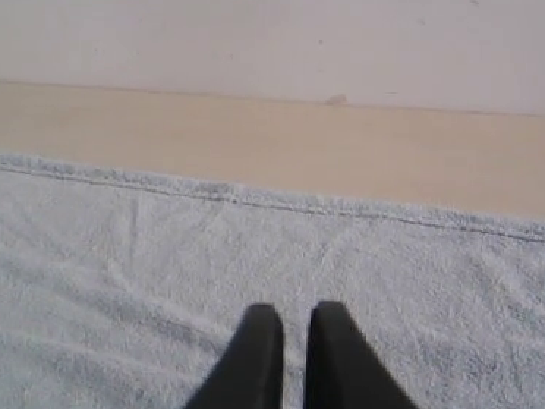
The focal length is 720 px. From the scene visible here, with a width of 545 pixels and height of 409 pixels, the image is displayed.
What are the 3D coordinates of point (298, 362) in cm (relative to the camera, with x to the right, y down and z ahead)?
(1.4, 8.5, 39.6)

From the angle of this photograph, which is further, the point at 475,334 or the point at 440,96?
the point at 440,96

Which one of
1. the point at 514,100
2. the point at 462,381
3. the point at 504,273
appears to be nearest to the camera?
the point at 462,381

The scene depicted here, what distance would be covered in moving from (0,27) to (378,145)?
0.451 meters

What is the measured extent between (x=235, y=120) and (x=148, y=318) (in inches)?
11.63

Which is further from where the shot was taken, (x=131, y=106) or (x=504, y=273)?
(x=131, y=106)

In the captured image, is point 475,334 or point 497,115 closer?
point 475,334

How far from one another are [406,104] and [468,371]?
13.87 inches

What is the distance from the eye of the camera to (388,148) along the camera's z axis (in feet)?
2.010

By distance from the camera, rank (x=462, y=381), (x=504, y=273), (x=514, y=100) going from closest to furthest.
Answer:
1. (x=462, y=381)
2. (x=504, y=273)
3. (x=514, y=100)

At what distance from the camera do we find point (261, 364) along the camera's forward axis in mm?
95

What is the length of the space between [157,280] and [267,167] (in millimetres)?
166

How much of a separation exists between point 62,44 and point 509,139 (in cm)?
47.8

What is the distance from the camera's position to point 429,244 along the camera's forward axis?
483 millimetres

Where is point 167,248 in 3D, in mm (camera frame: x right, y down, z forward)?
(-72, 30, 505)

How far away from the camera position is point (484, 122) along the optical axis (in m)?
0.642

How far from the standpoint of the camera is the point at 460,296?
1.420 ft

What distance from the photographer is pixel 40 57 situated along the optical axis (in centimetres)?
80.5

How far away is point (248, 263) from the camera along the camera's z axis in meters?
0.482

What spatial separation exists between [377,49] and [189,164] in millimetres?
206

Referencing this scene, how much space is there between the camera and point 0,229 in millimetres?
547

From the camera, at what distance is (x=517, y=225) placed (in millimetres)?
487

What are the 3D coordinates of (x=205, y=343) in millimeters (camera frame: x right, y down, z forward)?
(-38, 79, 417)
